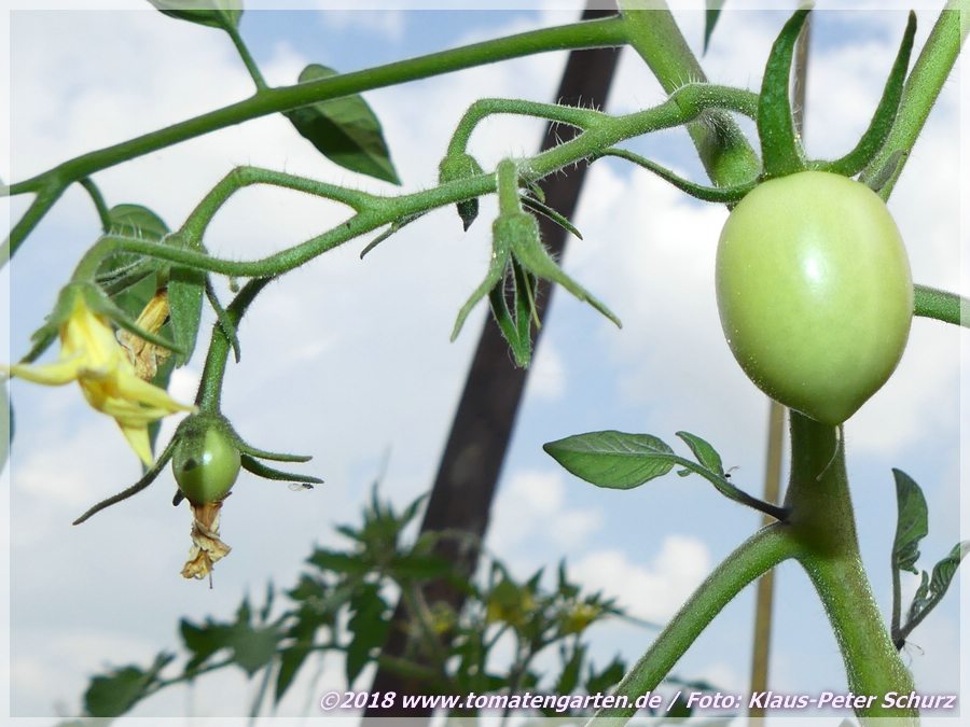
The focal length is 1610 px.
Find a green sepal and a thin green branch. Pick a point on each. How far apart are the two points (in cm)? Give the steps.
Green sepal: at (780, 105), depth ≈ 20.1 cm
Thin green branch: at (403, 203), depth ≈ 21.1 cm
Difference across the image ≈ 4.9 cm
Depth difference = 21.1 - 20.1 = 1.0 cm
Straight-line distance = sqrt(difference across the image^2 + depth difference^2) = sqrt(4.9^2 + 1.0^2) = 5.0 cm
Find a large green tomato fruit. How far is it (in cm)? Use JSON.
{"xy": [815, 292], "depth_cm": 20.2}
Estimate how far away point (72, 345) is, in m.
0.196
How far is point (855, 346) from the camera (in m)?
0.203
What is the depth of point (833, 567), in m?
0.241
